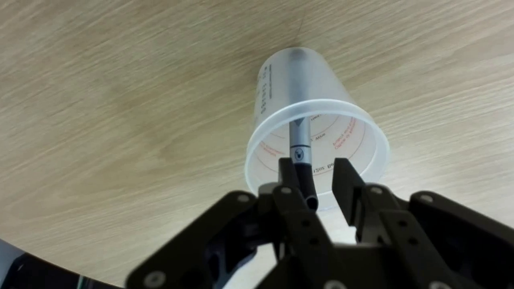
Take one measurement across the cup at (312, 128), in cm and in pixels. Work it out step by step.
Physical size ≈ 8.0 cm
Opposite edges: (254, 120), (387, 140)
Apparent size = √((387 - 254)² + (140 - 120)²) = 134 px
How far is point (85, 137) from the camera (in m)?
0.296
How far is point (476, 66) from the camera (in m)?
0.265
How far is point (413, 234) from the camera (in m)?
0.092
